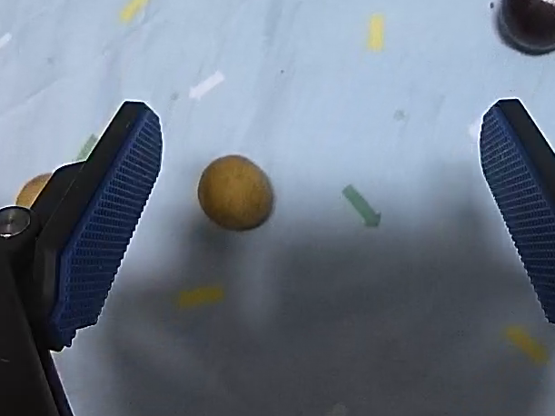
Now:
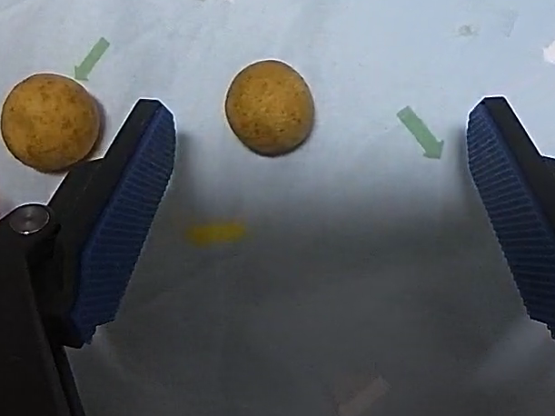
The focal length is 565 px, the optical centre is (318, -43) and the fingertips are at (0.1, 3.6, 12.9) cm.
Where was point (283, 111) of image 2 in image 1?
[243, 200]
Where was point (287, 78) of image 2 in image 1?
[246, 171]
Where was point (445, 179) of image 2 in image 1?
[386, 243]
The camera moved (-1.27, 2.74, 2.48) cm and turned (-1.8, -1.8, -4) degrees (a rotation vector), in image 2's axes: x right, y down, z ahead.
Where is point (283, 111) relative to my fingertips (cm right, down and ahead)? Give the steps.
In image 1: (243, 200)
Lens distortion: too large to triangulate
Estimated depth ≈ 13.0 cm
Right of the camera = (x − centre x) × depth ÷ focal length = (283 − 318) × 13.0 ÷ 565 = -0.8 cm
Down from the camera = (y − centre y) × depth ÷ focal length = (111 − (-43)) × 13.0 ÷ 565 = 3.5 cm
From the fingertips = (right, down, depth) − fingertips = (-0.8, 3.5, 13.0) − (0.1, 3.6, 12.9) = (-0.9, -0.1, 0.1) cm
Is that point where the fingertips would close? yes
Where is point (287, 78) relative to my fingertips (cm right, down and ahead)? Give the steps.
In image 1: (246, 171)
Lens distortion: too large to triangulate
Estimated depth ≈ 13.5 cm
Right of the camera = (x − centre x) × depth ÷ focal length = (287 − 318) × 13.5 ÷ 565 = -0.7 cm
Down from the camera = (y − centre y) × depth ÷ focal length = (78 − (-43)) × 13.5 ÷ 565 = 2.9 cm
From the fingertips = (right, down, depth) − fingertips = (-0.7, 2.9, 13.5) − (0.1, 3.6, 12.9) = (-0.8, -0.7, 0.6) cm
Is that point where the fingertips would close? maybe
